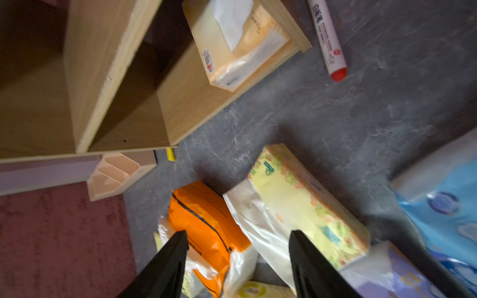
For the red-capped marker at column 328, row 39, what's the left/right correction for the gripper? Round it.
Right by 9 cm
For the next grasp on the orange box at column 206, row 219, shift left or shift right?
Left
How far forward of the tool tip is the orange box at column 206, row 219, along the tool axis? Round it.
11 cm
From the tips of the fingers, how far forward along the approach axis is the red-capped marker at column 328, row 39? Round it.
14 cm
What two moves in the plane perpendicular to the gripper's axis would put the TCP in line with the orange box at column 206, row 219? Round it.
Left by 4 cm, down by 11 cm
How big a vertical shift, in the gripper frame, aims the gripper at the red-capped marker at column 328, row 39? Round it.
Up by 10 cm
